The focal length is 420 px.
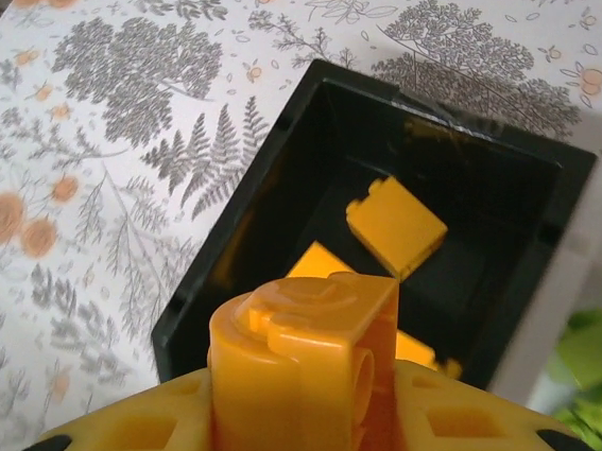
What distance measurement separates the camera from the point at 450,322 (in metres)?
0.213

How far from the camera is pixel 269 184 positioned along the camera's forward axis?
182 mm

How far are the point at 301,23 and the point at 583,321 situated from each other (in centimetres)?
24.6

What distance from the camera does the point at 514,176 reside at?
0.560ft

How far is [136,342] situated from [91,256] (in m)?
0.069

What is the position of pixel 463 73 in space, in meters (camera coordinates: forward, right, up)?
(0.252, 0.099, 0.092)

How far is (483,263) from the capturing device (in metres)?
0.217

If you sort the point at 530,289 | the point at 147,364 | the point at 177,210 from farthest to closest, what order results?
1. the point at 177,210
2. the point at 147,364
3. the point at 530,289

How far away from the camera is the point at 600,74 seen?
0.766 feet

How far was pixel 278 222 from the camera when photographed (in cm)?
20.9

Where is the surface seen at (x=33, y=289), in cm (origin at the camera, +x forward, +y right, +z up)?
(28.2, -18.6, -4.4)

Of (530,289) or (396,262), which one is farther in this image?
(396,262)

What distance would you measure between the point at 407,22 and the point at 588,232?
189mm

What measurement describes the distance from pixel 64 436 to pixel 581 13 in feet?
1.035

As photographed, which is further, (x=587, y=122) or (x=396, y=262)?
(x=587, y=122)

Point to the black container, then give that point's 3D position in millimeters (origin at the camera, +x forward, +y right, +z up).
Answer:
(272, 202), at (192, -13, 11)

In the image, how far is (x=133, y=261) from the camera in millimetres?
270

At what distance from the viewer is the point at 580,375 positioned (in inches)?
6.64

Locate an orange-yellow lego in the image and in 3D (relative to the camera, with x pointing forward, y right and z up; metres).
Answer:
(304, 371), at (0.062, 0.000, -0.022)
